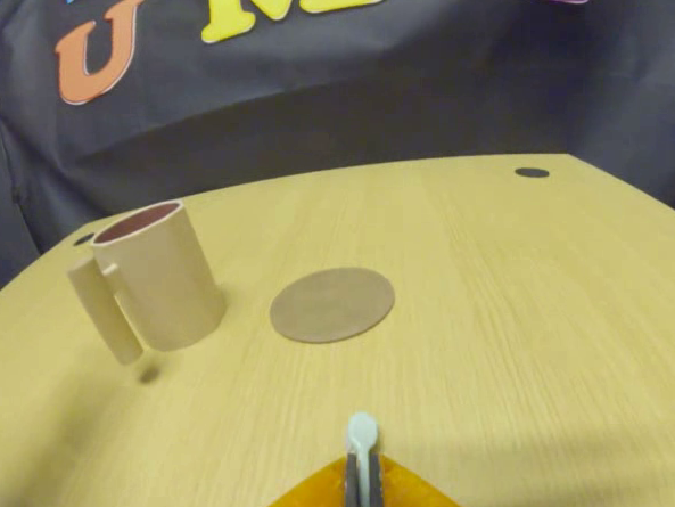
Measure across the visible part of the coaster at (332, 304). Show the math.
Actual span ≈ 9.4 cm
Edge pixels: (270, 318), (393, 292)
Span in pixels = √((393 - 270)² + (318 - 292)²) = 126 px
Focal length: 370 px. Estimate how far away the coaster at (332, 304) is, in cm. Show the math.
Depth = focal length × actual span / span in pixels = 370 × 9.4 / 126 = 27.6 cm
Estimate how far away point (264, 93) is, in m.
0.548
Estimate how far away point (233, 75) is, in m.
0.521
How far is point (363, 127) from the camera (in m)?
0.592
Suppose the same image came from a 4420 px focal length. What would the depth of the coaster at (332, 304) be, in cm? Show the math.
Depth = focal length × actual span / span in pixels = 4420 × 9.4 / 126 = 329.7 cm
